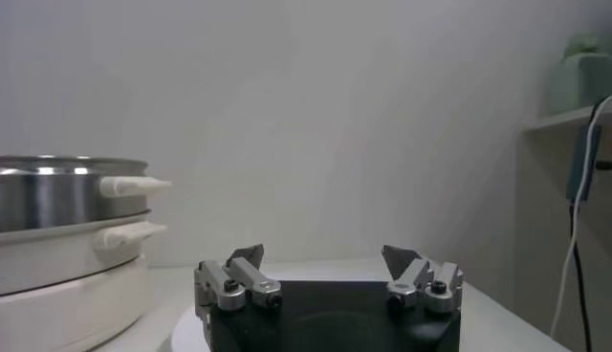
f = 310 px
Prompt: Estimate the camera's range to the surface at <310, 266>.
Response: ~677mm.

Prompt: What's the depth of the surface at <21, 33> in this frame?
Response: ~702mm.

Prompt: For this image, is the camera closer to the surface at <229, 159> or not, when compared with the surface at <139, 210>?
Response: No.

